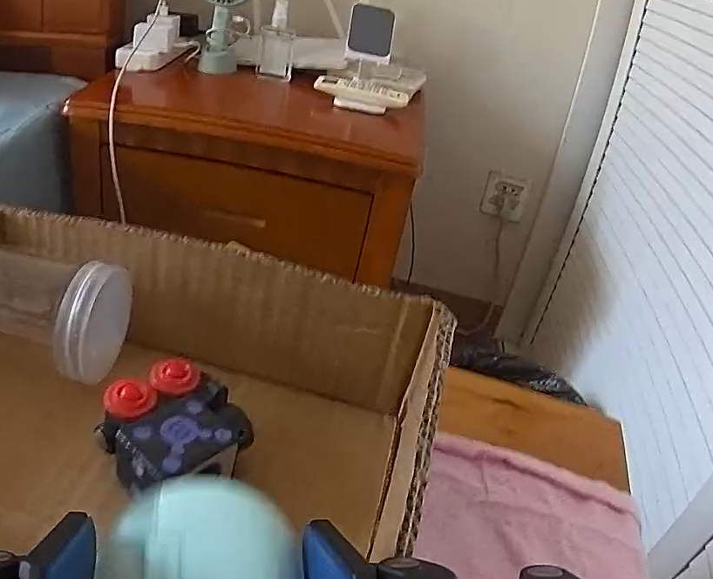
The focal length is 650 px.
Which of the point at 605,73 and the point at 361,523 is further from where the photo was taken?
the point at 605,73

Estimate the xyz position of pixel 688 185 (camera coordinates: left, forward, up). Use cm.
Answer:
(-42.4, 73.9, 14.0)

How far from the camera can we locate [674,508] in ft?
1.922

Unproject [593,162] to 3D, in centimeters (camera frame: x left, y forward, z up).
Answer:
(-43.4, 110.8, 23.5)

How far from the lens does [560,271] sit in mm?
1201

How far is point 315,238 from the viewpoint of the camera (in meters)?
0.868

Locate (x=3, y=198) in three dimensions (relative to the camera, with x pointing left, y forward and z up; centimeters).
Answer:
(43.1, 72.2, 12.6)

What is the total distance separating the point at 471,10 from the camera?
105.2 cm

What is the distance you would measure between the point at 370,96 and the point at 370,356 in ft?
2.273

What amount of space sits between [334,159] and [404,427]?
0.594 meters

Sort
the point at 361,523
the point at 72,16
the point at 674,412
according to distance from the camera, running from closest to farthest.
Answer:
the point at 361,523
the point at 674,412
the point at 72,16

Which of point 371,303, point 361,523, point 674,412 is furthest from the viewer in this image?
point 674,412

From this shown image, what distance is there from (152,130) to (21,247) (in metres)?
0.555

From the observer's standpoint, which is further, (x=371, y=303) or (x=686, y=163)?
(x=686, y=163)

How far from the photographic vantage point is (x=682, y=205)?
747 mm

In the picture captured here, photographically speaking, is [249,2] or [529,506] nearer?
[529,506]

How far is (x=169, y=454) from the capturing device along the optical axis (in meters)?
0.208

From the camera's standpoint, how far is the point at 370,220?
84.7 cm

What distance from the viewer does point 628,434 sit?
75.6cm

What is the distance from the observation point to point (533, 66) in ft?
3.578

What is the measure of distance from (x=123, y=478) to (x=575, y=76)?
3.593 feet

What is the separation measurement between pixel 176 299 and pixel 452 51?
3.132 feet

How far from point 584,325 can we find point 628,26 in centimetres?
51.9
